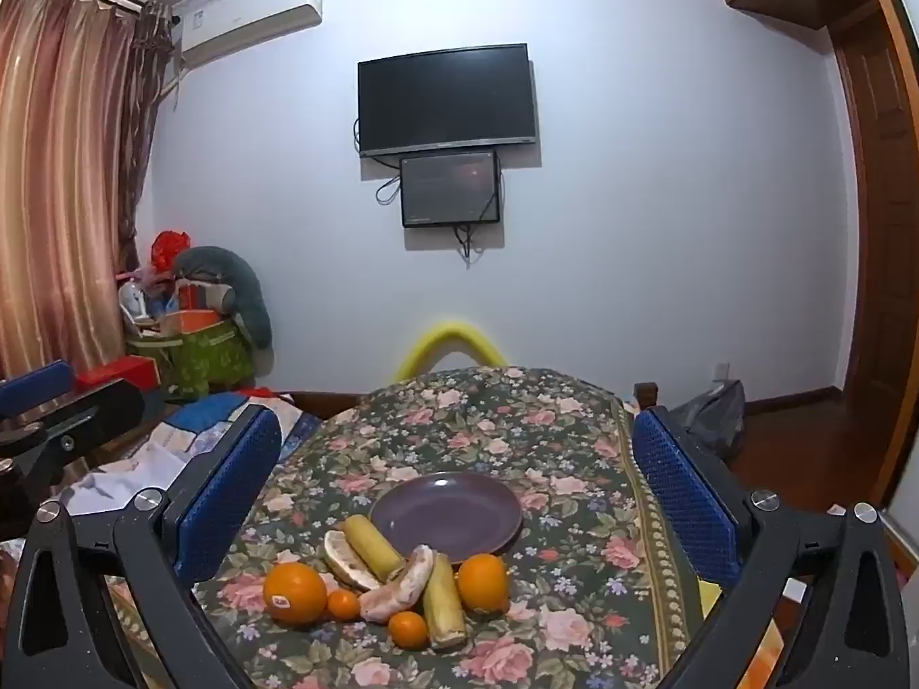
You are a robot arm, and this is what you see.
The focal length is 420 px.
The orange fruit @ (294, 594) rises 4.3 cm from the table.
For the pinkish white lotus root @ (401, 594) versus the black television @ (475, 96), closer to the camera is the pinkish white lotus root.
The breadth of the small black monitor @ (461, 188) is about 39.2 cm.
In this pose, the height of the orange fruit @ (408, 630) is 2.6 cm.
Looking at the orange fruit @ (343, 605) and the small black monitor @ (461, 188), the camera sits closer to the orange fruit.
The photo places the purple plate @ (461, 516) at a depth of 49.3 cm.
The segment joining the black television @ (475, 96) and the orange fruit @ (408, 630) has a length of 168.3 cm.
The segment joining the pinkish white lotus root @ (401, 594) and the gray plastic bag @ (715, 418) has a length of 148.2 cm.
